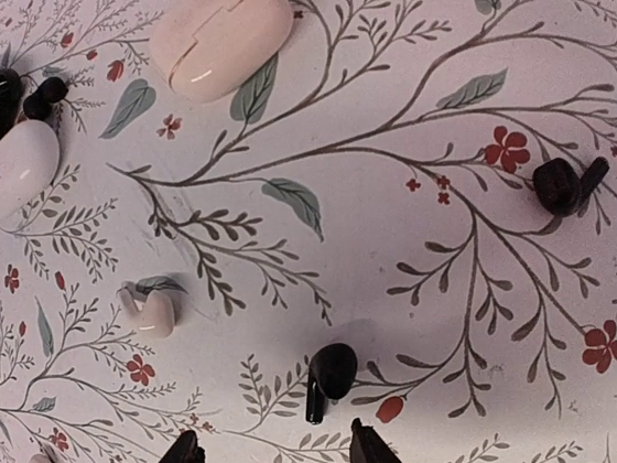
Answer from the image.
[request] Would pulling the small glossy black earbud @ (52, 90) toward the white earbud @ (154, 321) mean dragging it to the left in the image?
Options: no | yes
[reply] no
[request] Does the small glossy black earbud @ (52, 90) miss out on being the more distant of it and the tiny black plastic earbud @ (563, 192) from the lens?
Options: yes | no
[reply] no
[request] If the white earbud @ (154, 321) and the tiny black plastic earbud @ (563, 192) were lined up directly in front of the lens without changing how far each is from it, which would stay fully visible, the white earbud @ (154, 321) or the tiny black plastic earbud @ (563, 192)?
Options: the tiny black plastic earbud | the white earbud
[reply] the tiny black plastic earbud
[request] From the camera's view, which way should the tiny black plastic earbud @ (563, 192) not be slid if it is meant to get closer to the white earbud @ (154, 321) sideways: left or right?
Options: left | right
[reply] right
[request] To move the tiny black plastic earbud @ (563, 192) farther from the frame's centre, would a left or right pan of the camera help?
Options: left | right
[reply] left
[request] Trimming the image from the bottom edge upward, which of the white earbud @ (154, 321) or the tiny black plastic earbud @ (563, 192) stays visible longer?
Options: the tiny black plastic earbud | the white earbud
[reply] the tiny black plastic earbud
